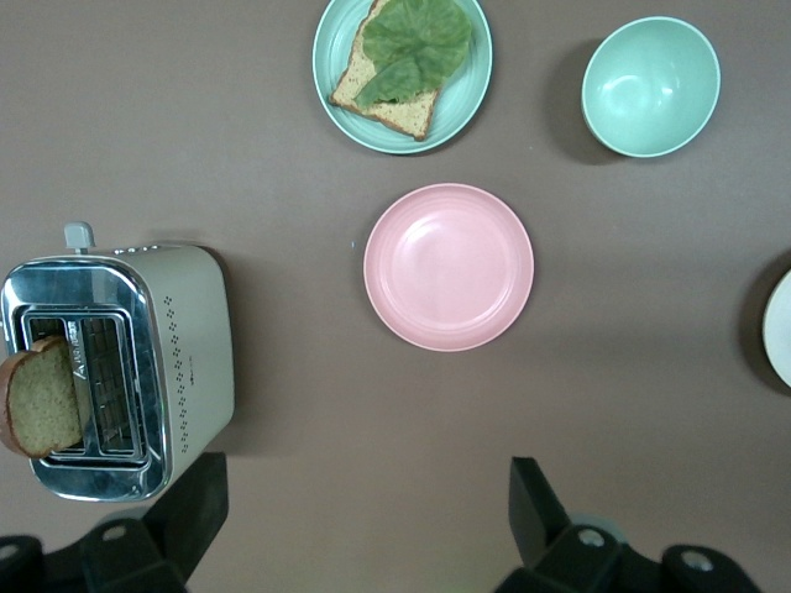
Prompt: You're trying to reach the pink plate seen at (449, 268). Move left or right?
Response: Right.

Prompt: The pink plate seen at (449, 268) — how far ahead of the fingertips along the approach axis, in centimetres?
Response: Approximately 42.8 cm.

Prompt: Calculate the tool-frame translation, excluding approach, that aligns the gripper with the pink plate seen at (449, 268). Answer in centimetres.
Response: Right: 7.0 cm, up: 6.5 cm.

